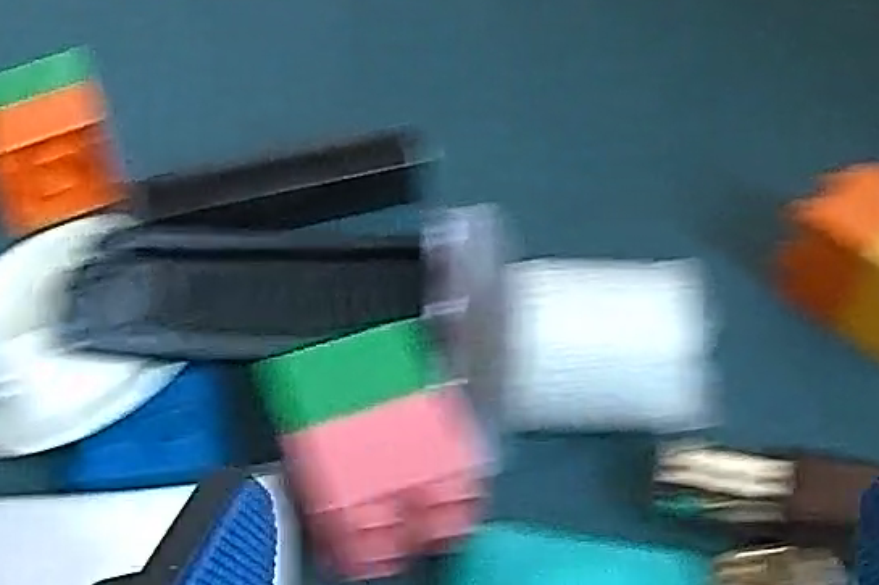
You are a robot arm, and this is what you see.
[request] Which direction, left or right as seen in the image, should the pink block seen at (x=391, y=482) be nudged to get it farther from the white roll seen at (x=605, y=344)? Format: JSON
[reply] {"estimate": "left"}
[request] To widen the gap between the white roll and the pink block seen at (x=391, y=482) by moving only the pink block seen at (x=391, y=482), should it be shoved left or right in the image? Format: JSON
[reply] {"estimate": "left"}
[request] If your eyes travel up the frame, which of the white roll or the pink block seen at (x=391, y=482) is the final one they meet? Format: JSON
[reply] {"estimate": "the white roll"}
